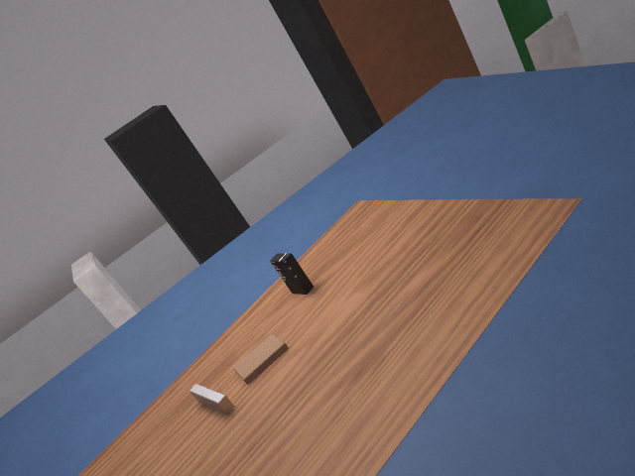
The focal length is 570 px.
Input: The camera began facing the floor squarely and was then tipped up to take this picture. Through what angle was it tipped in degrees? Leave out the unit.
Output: 66
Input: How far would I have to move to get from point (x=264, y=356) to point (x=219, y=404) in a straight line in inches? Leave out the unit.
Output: 2.7
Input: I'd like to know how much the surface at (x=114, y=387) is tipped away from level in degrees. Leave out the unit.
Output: 0
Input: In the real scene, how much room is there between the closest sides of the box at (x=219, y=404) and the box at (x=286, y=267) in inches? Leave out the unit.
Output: 6.3
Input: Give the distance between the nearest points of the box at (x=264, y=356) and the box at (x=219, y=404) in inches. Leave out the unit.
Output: 1.0
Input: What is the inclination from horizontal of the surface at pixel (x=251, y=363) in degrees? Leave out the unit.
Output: 0
